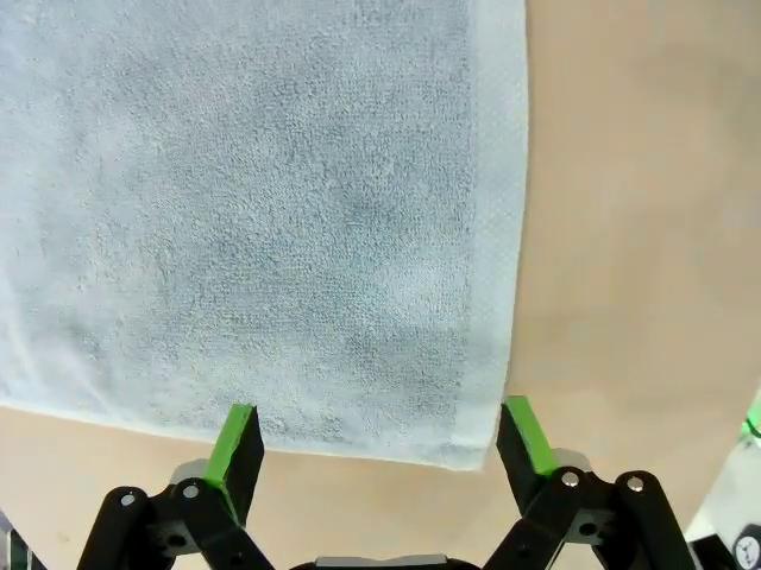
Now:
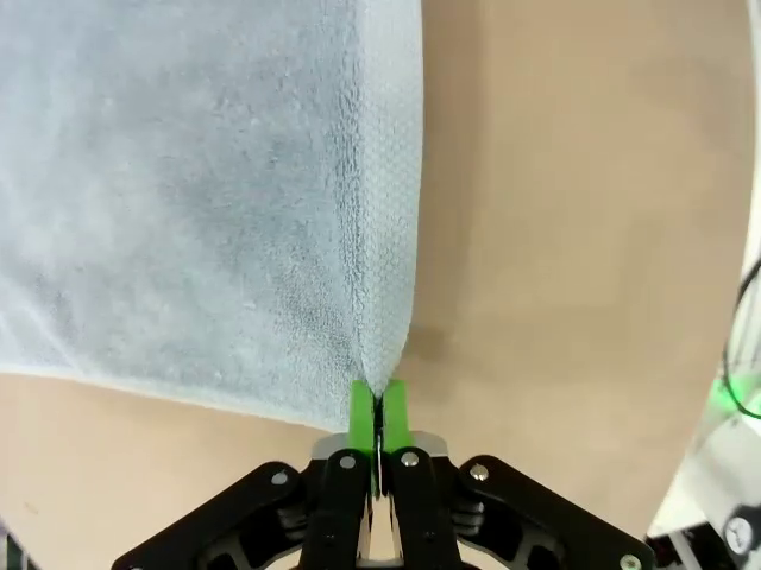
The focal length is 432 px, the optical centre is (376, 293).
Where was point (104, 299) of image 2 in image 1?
[147, 354]
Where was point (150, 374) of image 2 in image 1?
[198, 427]
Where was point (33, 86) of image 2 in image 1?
[56, 121]
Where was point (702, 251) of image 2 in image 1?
[745, 312]
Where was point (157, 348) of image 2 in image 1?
[207, 404]
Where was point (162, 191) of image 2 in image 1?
[214, 251]
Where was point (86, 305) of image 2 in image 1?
[127, 358]
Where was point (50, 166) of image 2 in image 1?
[81, 213]
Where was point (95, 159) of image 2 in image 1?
[135, 210]
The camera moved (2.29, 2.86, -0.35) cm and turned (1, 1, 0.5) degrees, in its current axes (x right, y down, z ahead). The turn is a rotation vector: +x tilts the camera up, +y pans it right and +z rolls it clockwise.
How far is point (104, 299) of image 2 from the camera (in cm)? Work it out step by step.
Match in image 1: (147, 354)
Lens distortion: too large to triangulate
Depth by eye ≈ 17.6 cm
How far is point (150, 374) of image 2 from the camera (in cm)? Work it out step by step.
Match in image 1: (198, 427)
Lens distortion: too large to triangulate
Depth by eye ≈ 19.0 cm
